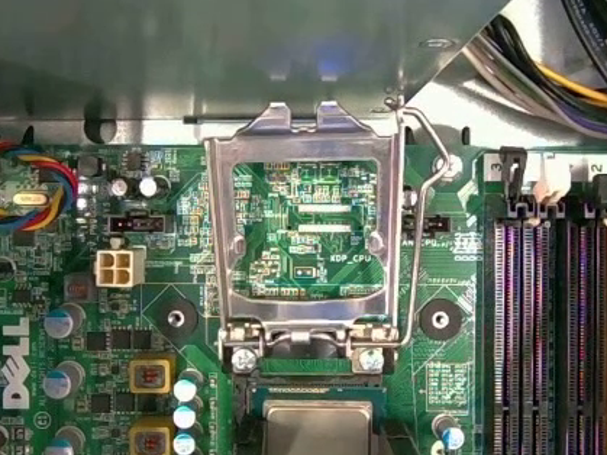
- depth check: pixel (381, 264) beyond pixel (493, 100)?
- No.
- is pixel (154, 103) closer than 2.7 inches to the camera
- No.
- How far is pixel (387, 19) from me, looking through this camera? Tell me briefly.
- Pixel (387, 19) lies at roughly 3.3 inches from the camera.
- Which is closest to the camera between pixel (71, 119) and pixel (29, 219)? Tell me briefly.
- In the depth comparison of pixel (71, 119) and pixel (29, 219), the closer one is pixel (29, 219).
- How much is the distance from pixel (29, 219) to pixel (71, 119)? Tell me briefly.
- From pixel (29, 219) to pixel (71, 119) it is 2.4 inches.
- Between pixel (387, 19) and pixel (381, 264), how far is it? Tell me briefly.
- The real-world distance between pixel (381, 264) and pixel (387, 19) is approximately 3.1 inches.
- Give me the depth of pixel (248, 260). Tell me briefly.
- Pixel (248, 260) appears at a camera distance of 6.5 inches.
